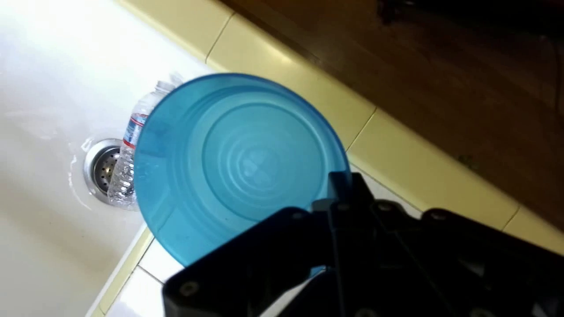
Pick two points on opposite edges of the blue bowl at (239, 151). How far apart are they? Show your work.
Real span ≈ 12.1 cm
Edges: (137, 197), (318, 112)
Apparent span = √((318 - 137)² + (197 - 112)²) = 200 px
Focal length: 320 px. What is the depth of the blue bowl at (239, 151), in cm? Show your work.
Depth = focal length × real span / apparent span = 320 × 12.1 / 200 = 19.4 cm
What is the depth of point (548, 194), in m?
1.104
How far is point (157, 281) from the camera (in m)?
0.341
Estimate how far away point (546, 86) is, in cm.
106.6
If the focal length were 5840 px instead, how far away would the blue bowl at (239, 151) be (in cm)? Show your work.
Depth = focal length × real span / apparent span = 5840 × 12.1 / 200 = 353.3 cm
